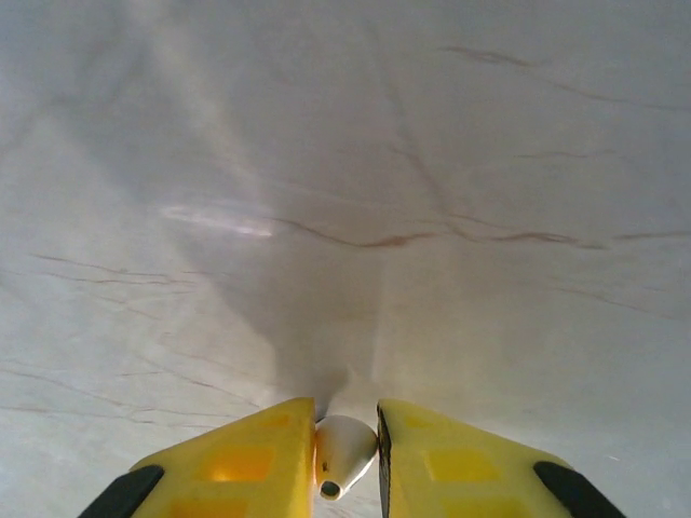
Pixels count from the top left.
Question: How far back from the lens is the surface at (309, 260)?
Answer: 0.079 metres

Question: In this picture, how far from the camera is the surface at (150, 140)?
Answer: 0.071 metres

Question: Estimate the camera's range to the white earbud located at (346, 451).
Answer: 0.087 metres

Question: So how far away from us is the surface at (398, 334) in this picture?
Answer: 0.084 metres

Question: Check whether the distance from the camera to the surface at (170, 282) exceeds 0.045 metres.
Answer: yes

